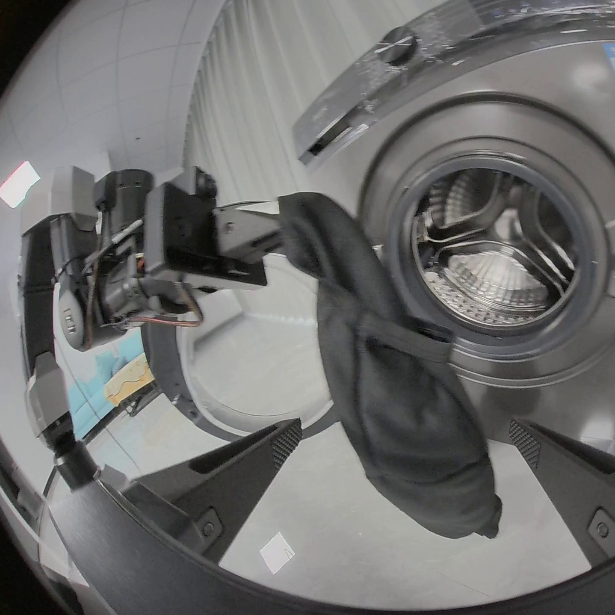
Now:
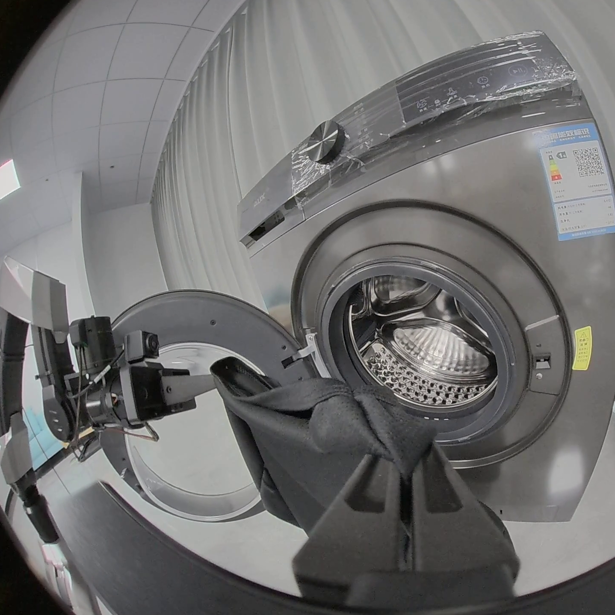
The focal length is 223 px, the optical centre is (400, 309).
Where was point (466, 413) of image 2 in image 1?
[533, 329]
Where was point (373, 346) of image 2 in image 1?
[426, 274]
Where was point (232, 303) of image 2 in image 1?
hidden
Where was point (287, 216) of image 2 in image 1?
[353, 123]
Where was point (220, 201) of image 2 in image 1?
[259, 147]
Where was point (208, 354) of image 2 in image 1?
[273, 262]
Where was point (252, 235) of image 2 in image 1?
[312, 151]
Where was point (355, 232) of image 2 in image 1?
[432, 128]
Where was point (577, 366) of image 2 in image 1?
out of view
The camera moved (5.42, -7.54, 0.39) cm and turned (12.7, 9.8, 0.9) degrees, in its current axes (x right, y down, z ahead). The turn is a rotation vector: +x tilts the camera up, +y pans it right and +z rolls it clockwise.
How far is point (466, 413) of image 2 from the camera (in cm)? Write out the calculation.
Same point in image 1: (533, 329)
Lens distortion: too large to triangulate
Estimated depth ≈ 37.7 cm
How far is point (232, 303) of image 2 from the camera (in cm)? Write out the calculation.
Same point in image 1: hidden, so can't triangulate
Estimated depth ≈ 32.8 cm
